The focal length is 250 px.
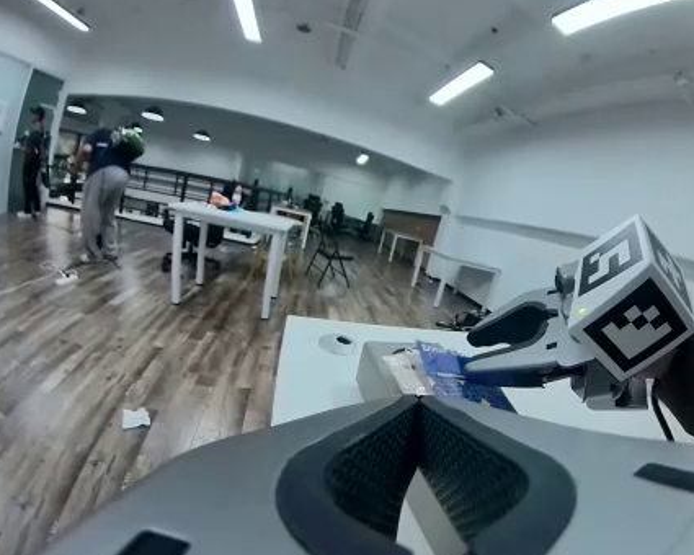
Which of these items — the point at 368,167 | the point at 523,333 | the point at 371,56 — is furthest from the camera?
the point at 368,167

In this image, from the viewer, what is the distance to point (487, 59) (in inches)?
83.24

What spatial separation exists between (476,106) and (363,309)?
371.9 cm

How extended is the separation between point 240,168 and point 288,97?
89.92 inches

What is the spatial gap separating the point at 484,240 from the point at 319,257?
2847mm

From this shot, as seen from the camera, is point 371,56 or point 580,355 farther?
point 371,56

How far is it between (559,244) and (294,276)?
331.9 centimetres

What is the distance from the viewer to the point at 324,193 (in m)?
5.81

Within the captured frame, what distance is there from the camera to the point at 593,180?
1747 mm

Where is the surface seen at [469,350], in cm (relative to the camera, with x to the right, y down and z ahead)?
(26.0, 16.3, 47.9)

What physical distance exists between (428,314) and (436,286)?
5.567 ft

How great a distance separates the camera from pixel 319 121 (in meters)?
3.83

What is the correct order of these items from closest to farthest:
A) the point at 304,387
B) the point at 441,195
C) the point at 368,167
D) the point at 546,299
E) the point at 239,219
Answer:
the point at 546,299
the point at 304,387
the point at 239,219
the point at 441,195
the point at 368,167

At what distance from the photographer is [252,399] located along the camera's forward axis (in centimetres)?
118.6

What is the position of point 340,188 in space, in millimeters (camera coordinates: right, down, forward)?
(-207, -2111, 5797)

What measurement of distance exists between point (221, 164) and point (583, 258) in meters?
6.51

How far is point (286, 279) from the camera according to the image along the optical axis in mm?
3005

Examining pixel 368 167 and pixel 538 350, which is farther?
pixel 368 167

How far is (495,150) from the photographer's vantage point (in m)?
3.43

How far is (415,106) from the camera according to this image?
3881mm

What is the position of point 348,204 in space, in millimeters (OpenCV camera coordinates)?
(2, -1768, 5976)

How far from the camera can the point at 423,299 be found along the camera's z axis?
11.186ft

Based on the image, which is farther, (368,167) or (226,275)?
(368,167)
